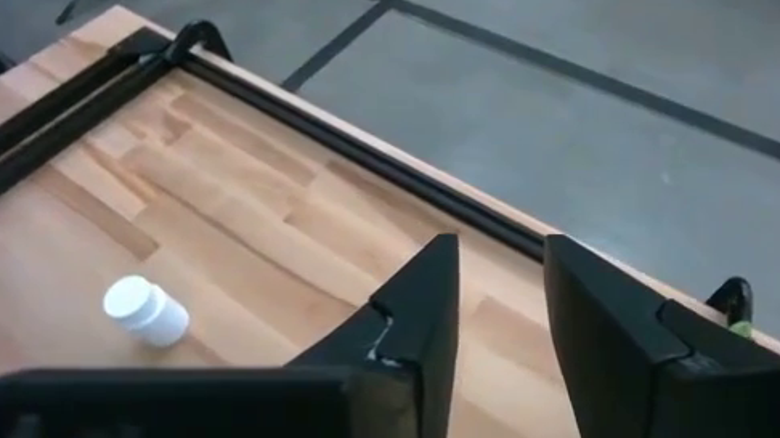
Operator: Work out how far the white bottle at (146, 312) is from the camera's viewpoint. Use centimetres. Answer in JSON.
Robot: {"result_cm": 42.2}
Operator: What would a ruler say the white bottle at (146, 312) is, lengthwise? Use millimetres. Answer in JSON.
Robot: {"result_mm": 75}
